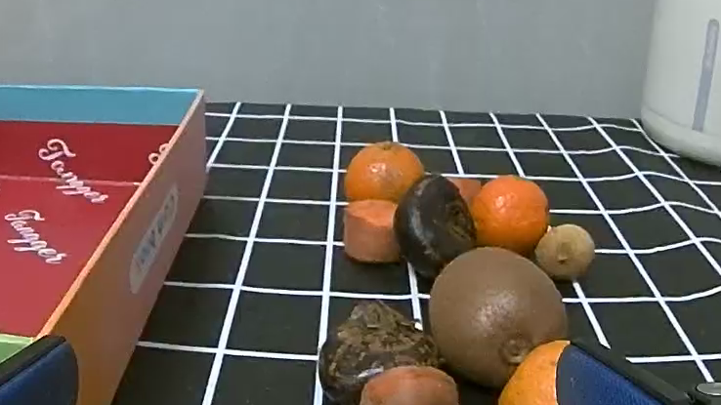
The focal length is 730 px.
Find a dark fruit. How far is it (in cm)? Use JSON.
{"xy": [437, 231], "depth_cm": 30.4}
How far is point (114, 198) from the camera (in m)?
0.389
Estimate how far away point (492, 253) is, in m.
0.259
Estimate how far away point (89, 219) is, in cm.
36.5
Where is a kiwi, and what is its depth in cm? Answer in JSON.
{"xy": [496, 305], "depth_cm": 23.4}
